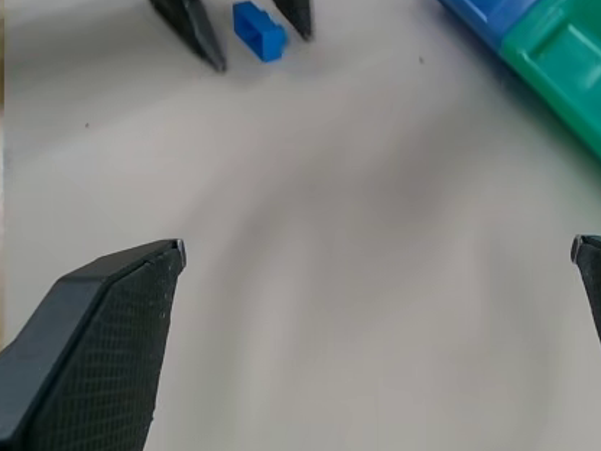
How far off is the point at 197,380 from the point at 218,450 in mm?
21

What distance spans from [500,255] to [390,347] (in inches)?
2.11

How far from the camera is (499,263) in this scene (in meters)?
0.19

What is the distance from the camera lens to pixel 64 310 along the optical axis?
72mm

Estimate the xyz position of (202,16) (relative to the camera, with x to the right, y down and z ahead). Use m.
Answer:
(-0.042, -0.090, 0.251)

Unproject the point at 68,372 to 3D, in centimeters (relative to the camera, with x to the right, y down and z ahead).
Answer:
(-2.5, 1.6, 6.4)

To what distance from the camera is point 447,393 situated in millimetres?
157

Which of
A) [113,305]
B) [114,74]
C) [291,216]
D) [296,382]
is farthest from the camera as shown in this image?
[114,74]

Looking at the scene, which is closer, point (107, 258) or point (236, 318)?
point (107, 258)

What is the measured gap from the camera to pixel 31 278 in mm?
182

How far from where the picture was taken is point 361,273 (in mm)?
185

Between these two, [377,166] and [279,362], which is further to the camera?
[377,166]

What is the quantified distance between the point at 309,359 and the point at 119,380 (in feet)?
0.31

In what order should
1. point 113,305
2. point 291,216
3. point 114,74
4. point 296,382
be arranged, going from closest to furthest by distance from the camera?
point 113,305 < point 296,382 < point 291,216 < point 114,74

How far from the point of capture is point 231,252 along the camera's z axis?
19.1 cm

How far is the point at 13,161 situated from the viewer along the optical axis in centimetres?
21.5

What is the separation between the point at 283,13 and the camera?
279mm

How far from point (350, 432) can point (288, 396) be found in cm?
1.9

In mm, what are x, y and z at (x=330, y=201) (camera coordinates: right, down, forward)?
(11, -9, 207)

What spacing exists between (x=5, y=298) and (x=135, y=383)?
11.5 cm

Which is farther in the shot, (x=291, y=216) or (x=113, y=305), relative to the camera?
(x=291, y=216)

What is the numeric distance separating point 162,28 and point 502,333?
0.21 meters

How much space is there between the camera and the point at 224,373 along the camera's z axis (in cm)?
16.1
